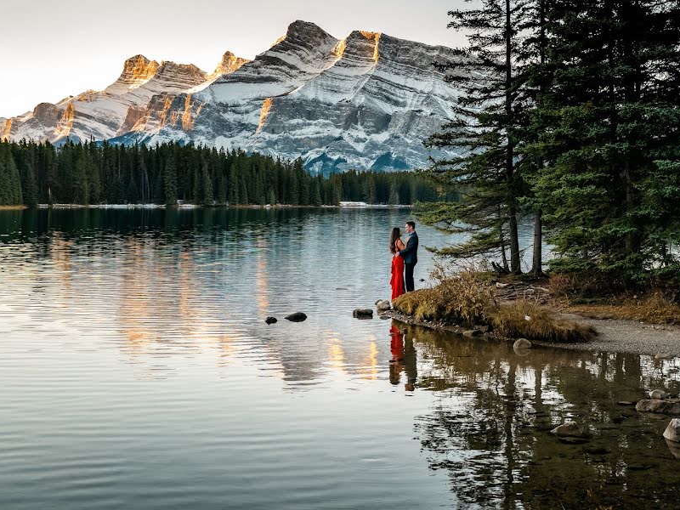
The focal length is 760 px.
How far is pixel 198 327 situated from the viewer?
75.8 ft

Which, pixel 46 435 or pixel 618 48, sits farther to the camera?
pixel 618 48

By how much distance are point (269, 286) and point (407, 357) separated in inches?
704

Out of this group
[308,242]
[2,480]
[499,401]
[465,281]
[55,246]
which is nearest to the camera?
[2,480]

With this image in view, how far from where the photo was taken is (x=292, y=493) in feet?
30.8

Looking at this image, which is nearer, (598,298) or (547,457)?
(547,457)

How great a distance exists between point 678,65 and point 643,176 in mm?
3561

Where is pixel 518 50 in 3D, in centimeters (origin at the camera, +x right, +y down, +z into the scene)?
(726, -833, 3084)

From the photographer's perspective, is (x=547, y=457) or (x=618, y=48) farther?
(x=618, y=48)

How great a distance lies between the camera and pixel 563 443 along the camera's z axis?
37.1ft

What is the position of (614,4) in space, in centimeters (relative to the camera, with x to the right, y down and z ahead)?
(903, -822, 2485)

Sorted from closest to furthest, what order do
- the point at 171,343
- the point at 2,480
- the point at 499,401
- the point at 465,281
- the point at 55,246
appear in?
the point at 2,480 < the point at 499,401 < the point at 171,343 < the point at 465,281 < the point at 55,246

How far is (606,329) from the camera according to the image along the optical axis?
21.0 meters

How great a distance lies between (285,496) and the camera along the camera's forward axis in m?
9.30

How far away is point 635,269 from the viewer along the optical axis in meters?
22.9

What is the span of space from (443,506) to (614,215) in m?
17.5

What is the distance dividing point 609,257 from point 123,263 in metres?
30.6

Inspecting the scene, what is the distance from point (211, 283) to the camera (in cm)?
3643

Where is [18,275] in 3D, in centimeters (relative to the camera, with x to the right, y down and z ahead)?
(-1605, 104, 3770)

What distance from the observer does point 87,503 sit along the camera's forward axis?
8989 mm

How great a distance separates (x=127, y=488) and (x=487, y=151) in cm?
2365

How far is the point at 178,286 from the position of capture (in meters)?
34.8

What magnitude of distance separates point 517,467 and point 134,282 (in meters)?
28.3
